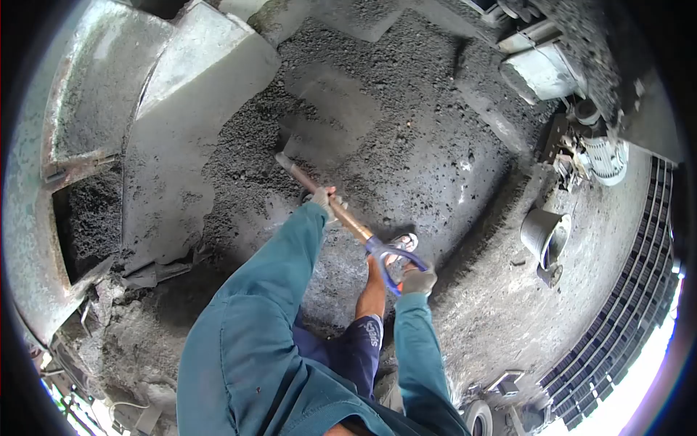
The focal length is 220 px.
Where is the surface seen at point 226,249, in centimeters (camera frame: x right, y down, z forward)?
(-68.3, 16.9, 114.7)

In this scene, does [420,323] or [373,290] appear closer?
[420,323]

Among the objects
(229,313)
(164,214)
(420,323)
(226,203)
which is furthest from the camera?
(226,203)

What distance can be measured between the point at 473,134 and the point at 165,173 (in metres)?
1.34

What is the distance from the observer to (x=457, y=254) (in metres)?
1.03

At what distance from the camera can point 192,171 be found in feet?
2.50

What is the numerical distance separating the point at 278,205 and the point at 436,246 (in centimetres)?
83.0

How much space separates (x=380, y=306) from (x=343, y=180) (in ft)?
1.87

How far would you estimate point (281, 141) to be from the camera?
2.794 feet

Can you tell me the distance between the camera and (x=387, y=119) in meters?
0.91

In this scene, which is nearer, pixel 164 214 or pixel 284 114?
pixel 164 214

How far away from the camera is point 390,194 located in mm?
1021

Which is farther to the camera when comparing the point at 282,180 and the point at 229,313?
the point at 282,180

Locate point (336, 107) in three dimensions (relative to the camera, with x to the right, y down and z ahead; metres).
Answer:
(-0.041, -0.498, 0.903)

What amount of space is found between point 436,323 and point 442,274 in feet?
0.87

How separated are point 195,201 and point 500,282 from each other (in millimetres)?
1573

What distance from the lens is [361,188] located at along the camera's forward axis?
102.4cm

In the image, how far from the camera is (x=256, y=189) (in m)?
1.00

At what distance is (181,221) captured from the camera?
0.85 metres

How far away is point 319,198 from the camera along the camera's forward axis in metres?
0.66

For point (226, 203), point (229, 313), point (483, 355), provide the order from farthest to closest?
point (483, 355) > point (226, 203) > point (229, 313)

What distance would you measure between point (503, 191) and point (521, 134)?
12.38 inches

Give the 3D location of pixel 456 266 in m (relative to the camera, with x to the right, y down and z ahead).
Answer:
(0.555, 0.233, 1.009)
